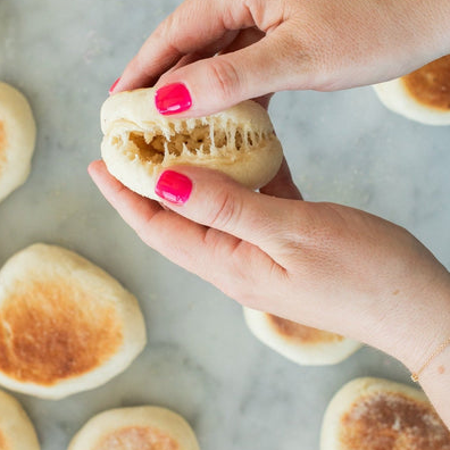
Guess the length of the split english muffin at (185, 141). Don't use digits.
Eight centimetres.
